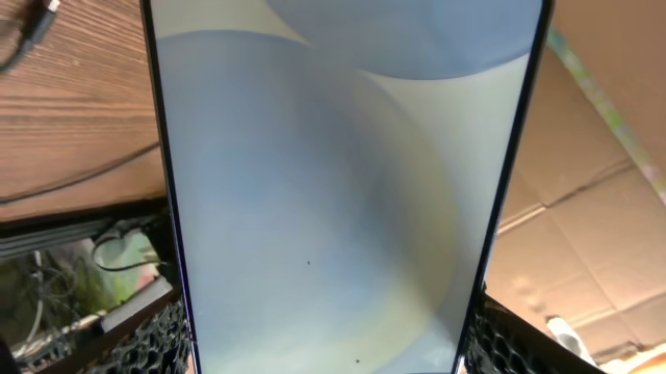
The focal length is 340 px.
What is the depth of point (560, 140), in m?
0.830
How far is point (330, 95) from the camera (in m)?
0.069
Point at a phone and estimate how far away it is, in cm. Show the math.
Pixel: (333, 177)
Edge pixels: (169, 187), (506, 187)
Apparent span = 506 - 169 = 337 px
True span: about 7.5 cm
Depth = focal length * true span / apparent span = 340 * 7.5 / 337 = 7.6 cm
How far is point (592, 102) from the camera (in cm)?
80.2
